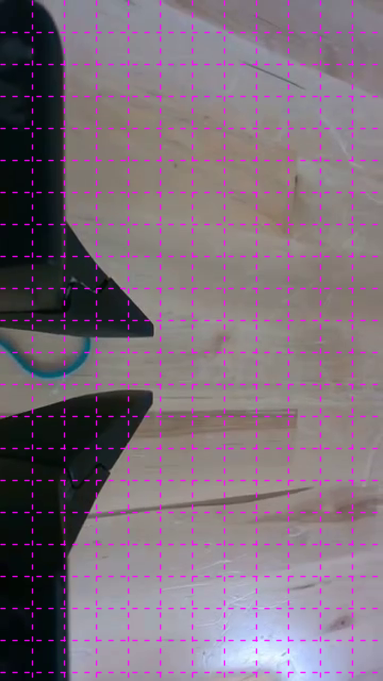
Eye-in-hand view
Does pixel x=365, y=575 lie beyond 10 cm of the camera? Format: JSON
{"result": true}

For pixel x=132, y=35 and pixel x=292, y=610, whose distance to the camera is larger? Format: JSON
{"result": "pixel x=292, y=610"}

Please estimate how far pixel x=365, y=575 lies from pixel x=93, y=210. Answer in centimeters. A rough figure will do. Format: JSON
{"result_cm": 25}

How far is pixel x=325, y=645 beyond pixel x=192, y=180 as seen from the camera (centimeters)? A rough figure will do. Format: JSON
{"result_cm": 4}

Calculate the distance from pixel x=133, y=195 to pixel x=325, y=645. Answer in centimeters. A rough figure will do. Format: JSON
{"result_cm": 26}

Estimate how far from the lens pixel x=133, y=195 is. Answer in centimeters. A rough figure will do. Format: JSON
{"result_cm": 15}

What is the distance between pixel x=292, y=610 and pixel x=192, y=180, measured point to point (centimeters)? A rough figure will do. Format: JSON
{"result_cm": 23}

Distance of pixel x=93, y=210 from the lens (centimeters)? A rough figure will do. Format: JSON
{"result_cm": 14}

